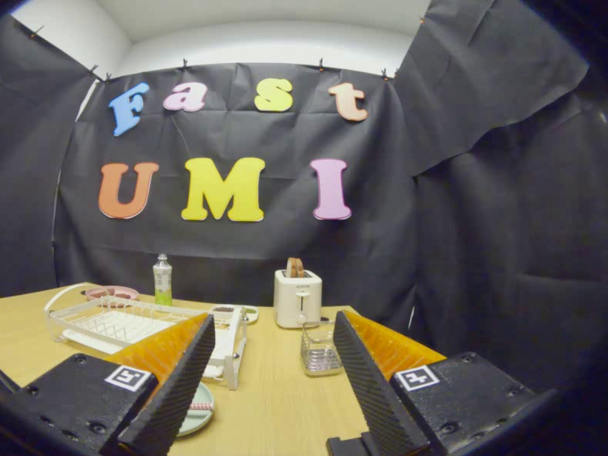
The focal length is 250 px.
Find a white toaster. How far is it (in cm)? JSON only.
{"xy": [298, 299], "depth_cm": 63.0}
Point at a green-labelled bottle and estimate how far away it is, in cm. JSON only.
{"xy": [161, 281], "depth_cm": 66.3}
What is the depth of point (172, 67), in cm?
101.4
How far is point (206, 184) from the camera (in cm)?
96.0
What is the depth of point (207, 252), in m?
0.927
